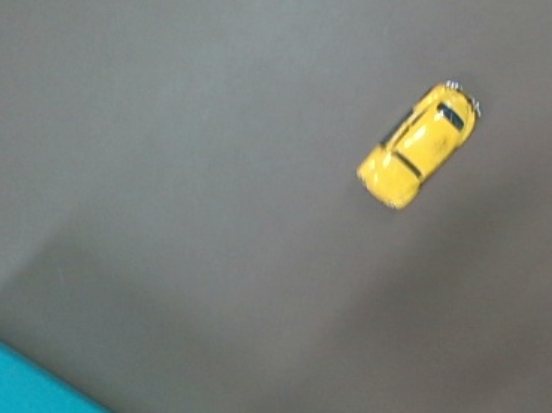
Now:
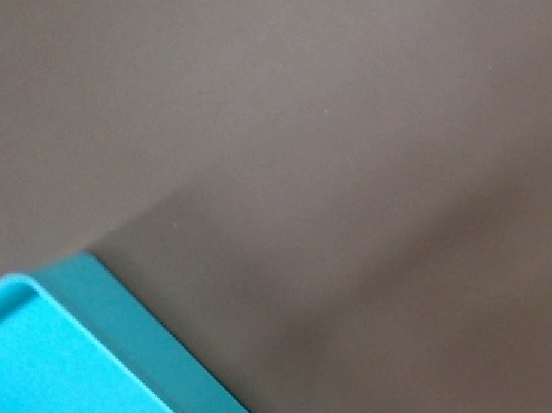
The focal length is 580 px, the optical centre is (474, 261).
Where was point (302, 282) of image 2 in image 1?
[223, 312]
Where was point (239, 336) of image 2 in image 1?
[165, 385]
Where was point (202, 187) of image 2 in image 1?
[82, 224]
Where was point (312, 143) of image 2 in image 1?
[199, 152]
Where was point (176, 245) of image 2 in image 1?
[68, 295]
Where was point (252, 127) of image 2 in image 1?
[125, 145]
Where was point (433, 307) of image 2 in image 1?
[380, 314]
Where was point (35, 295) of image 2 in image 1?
out of view
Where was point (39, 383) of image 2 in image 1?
out of view
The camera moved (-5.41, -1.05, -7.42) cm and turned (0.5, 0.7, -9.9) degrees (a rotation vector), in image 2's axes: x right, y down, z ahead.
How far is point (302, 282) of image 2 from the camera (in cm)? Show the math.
Match in image 1: (223, 312)
Lens distortion: small
Corrected for the turn = (223, 312) rotated by (-0.5, -0.7, 9.9) degrees = (209, 273)
Disparity in x = 209 − 302 = -93 px
Pixels from centre = 209 − 474 = -265 px
Depth = (focal length × move right − pixels from centre × move ahead) ÷ disparity = (580 × (-5.41) − (-265) × (-7.42)) ÷ (-93) = (-3137.8 − 1966.3) ÷ (-93) = -5104.1 ÷ (-93) = 54.9 cm
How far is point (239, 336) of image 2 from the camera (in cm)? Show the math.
Match in image 1: (165, 385)
Lens distortion: small
Corrected for the turn = (165, 385) rotated by (-0.5, -0.7, 9.9) degrees = (138, 335)
Disparity in x = 138 − 239 = -101 px
Pixels from centre = 138 − 474 = -336 px
Depth = (focal length × move right − pixels from centre × move ahead) ÷ disparity = (580 × (-5.41) − (-336) × (-7.42)) ÷ (-101) = (-3137.8 − 2493.12) ÷ (-101) = -5630.92 ÷ (-101) = 55.8 cm
